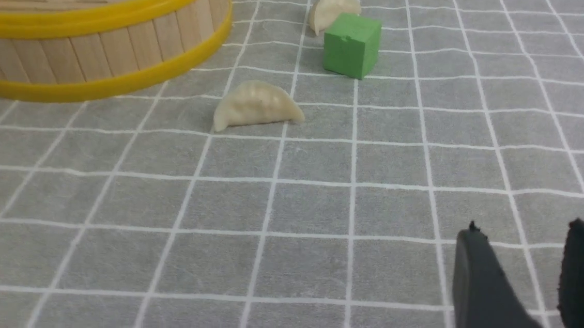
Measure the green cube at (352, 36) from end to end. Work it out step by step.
Physical span: about 4.9 cm
Edges: (347, 75), (355, 14)
Span in pixels = sqrt((355 - 347)^2 + (75 - 14)^2) = 62 px
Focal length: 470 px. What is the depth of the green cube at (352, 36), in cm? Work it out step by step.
Depth = focal length * physical span / span in pixels = 470 * 4.9 / 62 = 37.1 cm
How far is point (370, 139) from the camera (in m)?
0.318
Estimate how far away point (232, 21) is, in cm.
43.0
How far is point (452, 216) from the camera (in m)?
0.271
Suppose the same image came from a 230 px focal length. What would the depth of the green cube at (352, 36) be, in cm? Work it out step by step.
Depth = focal length * physical span / span in pixels = 230 * 4.9 / 62 = 18.2 cm
